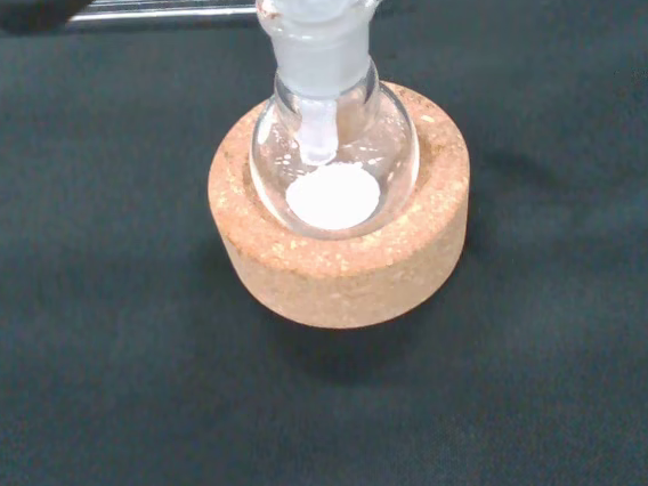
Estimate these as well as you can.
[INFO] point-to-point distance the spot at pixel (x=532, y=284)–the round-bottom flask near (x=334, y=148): 7 cm
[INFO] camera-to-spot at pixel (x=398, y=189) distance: 19 cm
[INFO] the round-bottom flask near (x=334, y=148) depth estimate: 19 cm
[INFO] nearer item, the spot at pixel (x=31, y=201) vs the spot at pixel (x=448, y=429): The spot at pixel (x=448, y=429)
